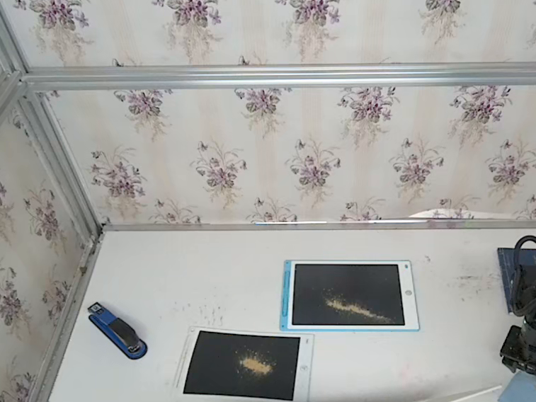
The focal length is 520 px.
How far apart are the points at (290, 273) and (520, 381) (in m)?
0.515
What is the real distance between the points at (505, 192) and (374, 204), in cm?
31.6
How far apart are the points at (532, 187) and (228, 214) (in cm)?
72.7
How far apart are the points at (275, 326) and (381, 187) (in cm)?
42.0
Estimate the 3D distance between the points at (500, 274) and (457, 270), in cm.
9.4
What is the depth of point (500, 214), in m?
1.277
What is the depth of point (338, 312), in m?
1.078
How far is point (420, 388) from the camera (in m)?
0.970
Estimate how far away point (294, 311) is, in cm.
107.5
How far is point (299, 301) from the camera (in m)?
1.093
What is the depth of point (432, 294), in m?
1.107
